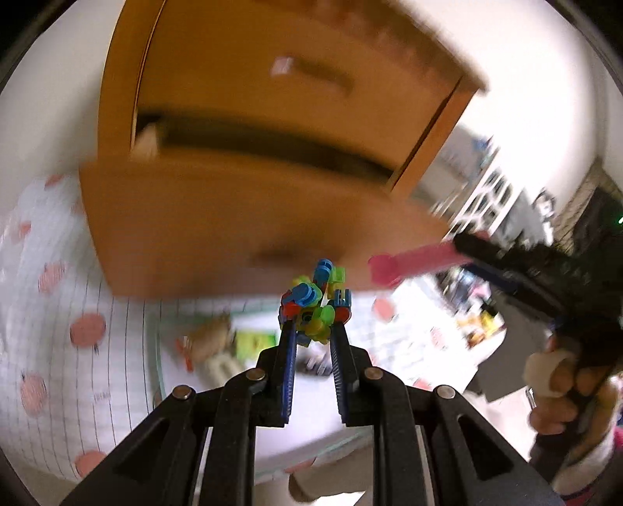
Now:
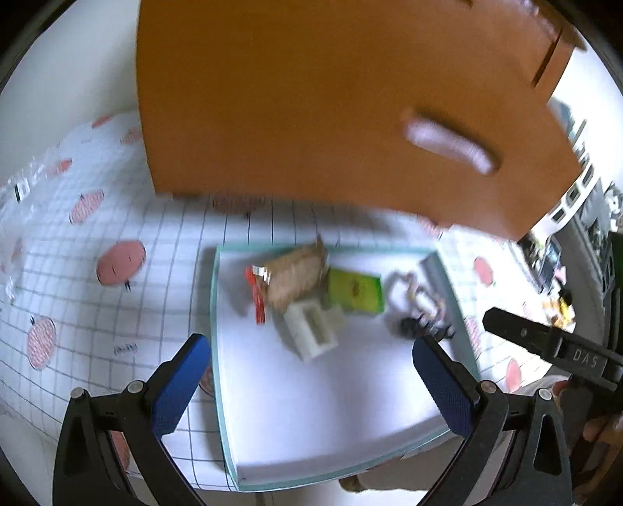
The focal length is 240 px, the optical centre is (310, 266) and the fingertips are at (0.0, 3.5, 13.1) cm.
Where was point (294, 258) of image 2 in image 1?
[207, 327]
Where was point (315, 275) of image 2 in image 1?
[224, 338]
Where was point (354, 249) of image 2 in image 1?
[257, 310]
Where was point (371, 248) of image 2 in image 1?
[272, 308]
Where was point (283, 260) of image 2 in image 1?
[200, 330]
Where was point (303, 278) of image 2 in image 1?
[215, 341]
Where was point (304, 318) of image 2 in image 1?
[219, 368]
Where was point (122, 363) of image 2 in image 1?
[102, 407]
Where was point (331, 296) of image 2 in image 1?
[238, 350]
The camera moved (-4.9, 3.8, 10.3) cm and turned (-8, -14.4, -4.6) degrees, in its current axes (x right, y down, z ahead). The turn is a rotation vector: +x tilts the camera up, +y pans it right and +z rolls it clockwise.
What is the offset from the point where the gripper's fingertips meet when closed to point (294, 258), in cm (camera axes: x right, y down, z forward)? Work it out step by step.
Match in image 1: (207, 327)
Lens distortion: too large to triangulate
Depth by eye: about 21.9 cm
Right of the camera = (x - centre x) * depth / focal length = (294 - 310) * 21.9 / 240 = -1.5 cm
Down from the camera = (y - centre y) * depth / focal length = (258 - 266) * 21.9 / 240 = -0.7 cm
From the fingertips = (right, down, depth) - fingertips = (-1.5, -0.7, 21.9) - (0.0, 3.5, 13.1) = (-1.5, -4.2, 8.8) cm
Between the fingers? no
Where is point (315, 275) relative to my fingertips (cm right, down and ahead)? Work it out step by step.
Match in image 1: (224, 338)
Lens distortion: too large to triangulate
Depth by eye: about 23.3 cm
Right of the camera = (x - centre x) * depth / focal length = (315 - 310) * 23.3 / 240 = 0.5 cm
Down from the camera = (y - centre y) * depth / focal length = (275 - 266) * 23.3 / 240 = 0.9 cm
From the fingertips = (right, down, depth) - fingertips = (0.5, 0.9, 23.3) - (0.0, 3.5, 13.1) = (0.5, -2.6, 10.2) cm
Between the fingers? no
